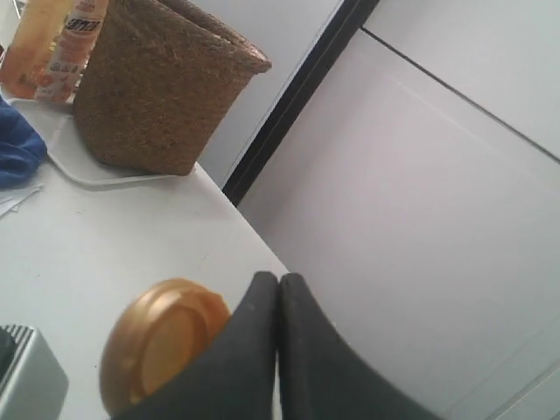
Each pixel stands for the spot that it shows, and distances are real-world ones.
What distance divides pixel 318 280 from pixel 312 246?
0.089 meters

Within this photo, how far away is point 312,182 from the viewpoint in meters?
1.135

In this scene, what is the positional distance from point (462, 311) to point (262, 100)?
2.120ft

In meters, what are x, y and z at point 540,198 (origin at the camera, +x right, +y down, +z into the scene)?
(0.495, 0.011, 0.825)

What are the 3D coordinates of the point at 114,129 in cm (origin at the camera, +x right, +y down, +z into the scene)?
(-22.8, -8.7, 60.1)

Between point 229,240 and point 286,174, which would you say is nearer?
point 229,240

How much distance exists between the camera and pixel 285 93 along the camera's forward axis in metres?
1.070

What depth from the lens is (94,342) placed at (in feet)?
1.311

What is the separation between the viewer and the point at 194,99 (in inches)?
23.43

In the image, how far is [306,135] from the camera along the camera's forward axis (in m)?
1.133

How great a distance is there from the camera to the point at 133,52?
55.4 centimetres

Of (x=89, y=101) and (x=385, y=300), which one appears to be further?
(x=385, y=300)

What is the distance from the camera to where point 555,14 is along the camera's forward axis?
80.3 centimetres

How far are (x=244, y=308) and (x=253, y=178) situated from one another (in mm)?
1156

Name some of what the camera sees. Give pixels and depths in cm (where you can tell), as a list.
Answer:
- orange package (52, 45): 62.2 cm
- blue cloth (17, 144): 50.7 cm
- woven brown basket (158, 87): 57.3 cm
- round golden cap (158, 336)
- grey block (26, 377): 12.5 cm

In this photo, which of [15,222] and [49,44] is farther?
[49,44]

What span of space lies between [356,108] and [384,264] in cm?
38.0

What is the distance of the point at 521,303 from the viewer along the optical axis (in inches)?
33.58
